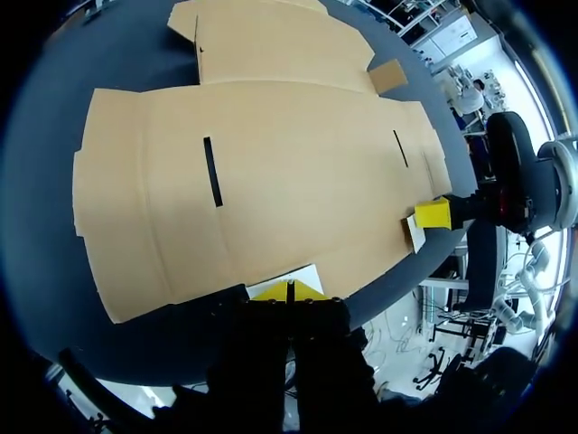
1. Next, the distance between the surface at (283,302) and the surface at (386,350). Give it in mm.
Close to 1698 mm.
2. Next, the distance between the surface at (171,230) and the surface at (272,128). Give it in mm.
Close to 91 mm.
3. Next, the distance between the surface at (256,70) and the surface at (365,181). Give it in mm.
Close to 129 mm.
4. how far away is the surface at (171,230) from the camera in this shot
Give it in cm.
It's roughly 9.1 cm from the lens.
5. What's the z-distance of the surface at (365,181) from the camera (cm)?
About 14.6 cm.
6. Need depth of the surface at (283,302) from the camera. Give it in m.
Somewhere near 0.081 m.
